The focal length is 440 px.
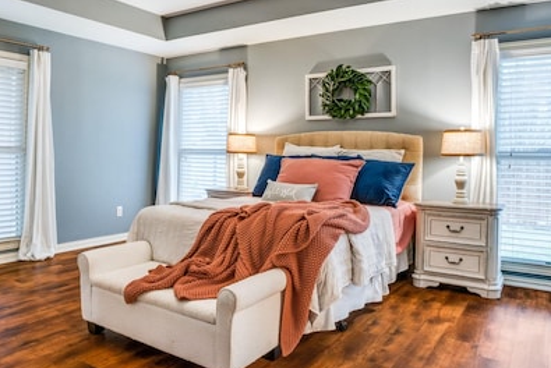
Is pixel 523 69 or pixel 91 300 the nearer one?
pixel 91 300

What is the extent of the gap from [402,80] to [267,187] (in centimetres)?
171

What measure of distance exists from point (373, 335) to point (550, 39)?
9.05 feet

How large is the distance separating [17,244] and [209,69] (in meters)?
2.94

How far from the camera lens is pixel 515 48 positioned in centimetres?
370

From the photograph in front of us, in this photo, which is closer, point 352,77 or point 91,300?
point 91,300

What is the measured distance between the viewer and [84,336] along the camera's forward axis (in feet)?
8.87

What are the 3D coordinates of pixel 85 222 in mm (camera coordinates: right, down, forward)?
(-2210, 440, 5098)

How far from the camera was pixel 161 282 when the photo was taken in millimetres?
2423

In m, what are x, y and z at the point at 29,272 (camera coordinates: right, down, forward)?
(-2.26, 0.81, 4.04)

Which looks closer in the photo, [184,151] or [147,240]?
[147,240]

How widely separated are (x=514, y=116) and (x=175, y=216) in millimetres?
2935

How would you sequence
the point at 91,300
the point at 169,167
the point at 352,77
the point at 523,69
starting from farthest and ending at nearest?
the point at 169,167 > the point at 352,77 > the point at 523,69 > the point at 91,300

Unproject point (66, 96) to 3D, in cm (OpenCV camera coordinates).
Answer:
(-232, -97, 479)

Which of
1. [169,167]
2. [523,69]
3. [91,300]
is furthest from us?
[169,167]

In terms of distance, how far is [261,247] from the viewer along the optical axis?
2500mm

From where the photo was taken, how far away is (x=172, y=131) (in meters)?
5.76

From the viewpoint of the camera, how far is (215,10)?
4.64 m

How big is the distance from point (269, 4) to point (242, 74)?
1120 mm

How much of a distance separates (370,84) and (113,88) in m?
3.08

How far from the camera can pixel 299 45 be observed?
4.86 metres

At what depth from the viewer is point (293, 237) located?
8.00 ft

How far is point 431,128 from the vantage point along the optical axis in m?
4.13
